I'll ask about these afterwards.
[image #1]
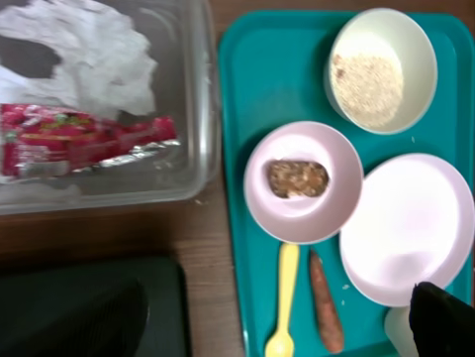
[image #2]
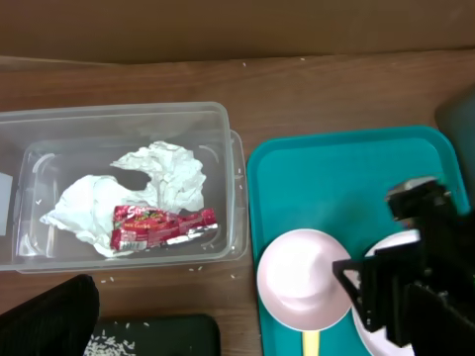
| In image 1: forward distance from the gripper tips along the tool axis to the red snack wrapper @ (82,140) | 18.8cm |
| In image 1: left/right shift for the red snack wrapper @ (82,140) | Left by 16.9cm |
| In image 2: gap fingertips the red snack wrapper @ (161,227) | 34.7cm |
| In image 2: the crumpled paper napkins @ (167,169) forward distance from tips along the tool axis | 34.4cm |
